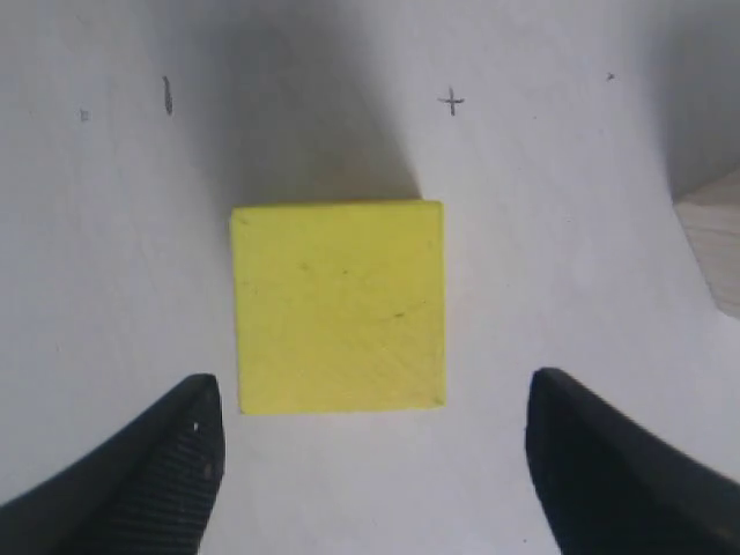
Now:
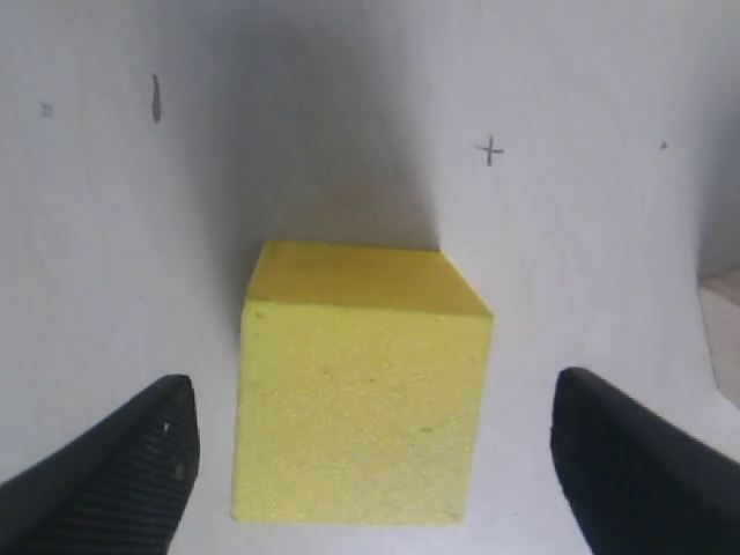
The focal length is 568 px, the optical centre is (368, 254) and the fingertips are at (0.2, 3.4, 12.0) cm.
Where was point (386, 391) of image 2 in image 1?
[359, 281]
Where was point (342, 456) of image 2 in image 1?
[329, 345]
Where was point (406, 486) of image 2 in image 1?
[389, 371]
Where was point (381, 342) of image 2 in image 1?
[349, 235]
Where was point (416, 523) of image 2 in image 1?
[403, 407]
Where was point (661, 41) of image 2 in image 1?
out of view
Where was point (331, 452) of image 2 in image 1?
[318, 343]
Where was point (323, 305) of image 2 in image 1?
[295, 207]
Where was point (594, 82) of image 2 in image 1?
[536, 29]
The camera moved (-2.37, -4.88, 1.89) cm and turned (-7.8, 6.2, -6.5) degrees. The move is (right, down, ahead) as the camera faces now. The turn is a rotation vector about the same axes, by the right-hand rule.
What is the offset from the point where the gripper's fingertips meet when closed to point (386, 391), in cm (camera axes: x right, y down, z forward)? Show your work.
Same point in image 1: (359, 281)
Lens distortion: small
Without the rotation = (359, 281) rotated by (7.8, -6.2, 6.5) degrees = (298, 199)
Disparity in y = 199 − 391 = -192 px
Pixels from centre = 199 − 254 = -55 px
Depth = (focal length × move down − pixels from centre × move ahead) / disparity = (568 × (-4.88) − (-55) × 1.89) / (-192) = (-2771.84 − (-103.95)) / (-192) = -2667.89 / (-192) = 13.9 cm
Right of the camera = (x − centre x) × depth / focal length = (386 − 368) × 13.9 / 568 = 0.4 cm
Down from the camera = (y − centre y) × depth / focal length = (391 − 254) × 13.9 / 568 = 3.4 cm
From the fingertips = (right, down, depth) − fingertips = (0.4, 3.4, 13.9) − (0.2, 3.4, 12.0) = (0.2, 0.0, 1.9) cm
Between the fingers? no
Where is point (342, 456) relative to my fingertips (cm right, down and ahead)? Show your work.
Same point in image 1: (329, 345)
Lens distortion: small
Without the rotation = (329, 345) rotated by (7.8, -6.2, 6.5) degrees = (262, 259)
Disparity in y = 259 − 456 = -197 px
Pixels from centre = 259 − 254 = 5 px
Depth = (focal length × move down − pixels from centre × move ahead) / disparity = (568 × (-4.88) − 5 × 1.89) / (-197) = (-2771.84 − 9.45) / (-197) = -2781.29 / (-197) = 14.1 cm
Right of the camera = (x − centre x) × depth / focal length = (342 − 368) × 14.1 / 568 = -0.6 cm
Down from the camera = (y − centre y) × depth / focal length = (456 − 254) × 14.1 / 568 = 5.0 cm
From the fingertips = (right, down, depth) − fingertips = (-0.6, 5.0, 14.1) − (0.2, 3.4, 12.0) = (-0.8, 1.6, 2.1) cm
Between the fingers? no
